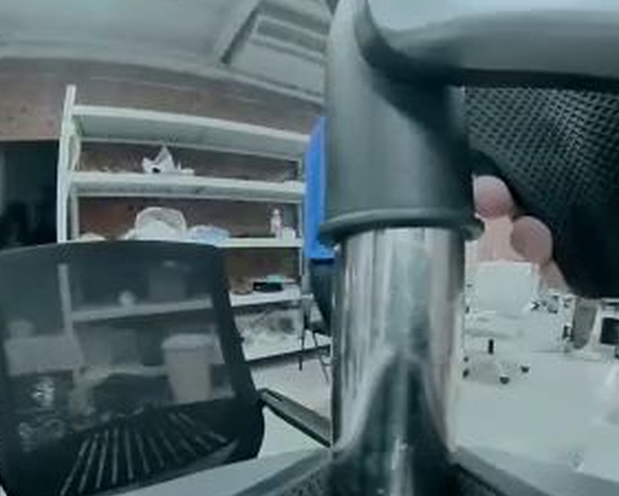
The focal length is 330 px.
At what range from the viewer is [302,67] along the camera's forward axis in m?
3.093

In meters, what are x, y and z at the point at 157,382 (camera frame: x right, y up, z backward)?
(-0.308, -0.255, -0.625)

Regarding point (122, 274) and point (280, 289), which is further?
point (280, 289)

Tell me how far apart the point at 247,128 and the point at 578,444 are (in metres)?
3.076

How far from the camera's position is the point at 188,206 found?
304.3 cm

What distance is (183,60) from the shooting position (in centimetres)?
295.6

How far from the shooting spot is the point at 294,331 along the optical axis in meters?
3.096

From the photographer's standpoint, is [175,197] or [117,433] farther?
[175,197]

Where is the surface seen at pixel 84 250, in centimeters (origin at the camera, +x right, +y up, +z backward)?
(-45.2, 0.4, -64.3)

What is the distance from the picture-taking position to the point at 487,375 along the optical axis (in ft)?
7.314

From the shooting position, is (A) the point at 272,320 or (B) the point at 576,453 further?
(A) the point at 272,320

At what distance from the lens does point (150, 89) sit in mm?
2908

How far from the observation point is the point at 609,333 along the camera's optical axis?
260.1cm

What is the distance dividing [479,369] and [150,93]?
12.202 feet

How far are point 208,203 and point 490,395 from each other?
111.65 inches

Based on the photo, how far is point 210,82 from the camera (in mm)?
3173

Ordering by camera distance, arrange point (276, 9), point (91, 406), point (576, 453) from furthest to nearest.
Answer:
point (276, 9) > point (576, 453) > point (91, 406)

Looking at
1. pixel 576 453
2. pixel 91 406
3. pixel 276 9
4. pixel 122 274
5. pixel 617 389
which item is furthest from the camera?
pixel 276 9

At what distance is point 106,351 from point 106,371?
1.45 inches

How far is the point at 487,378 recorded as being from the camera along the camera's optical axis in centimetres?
220.4

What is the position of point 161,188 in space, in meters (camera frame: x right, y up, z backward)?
(-1.191, 0.486, -2.709)

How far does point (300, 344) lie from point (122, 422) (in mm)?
2438

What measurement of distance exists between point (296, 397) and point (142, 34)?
3.463m
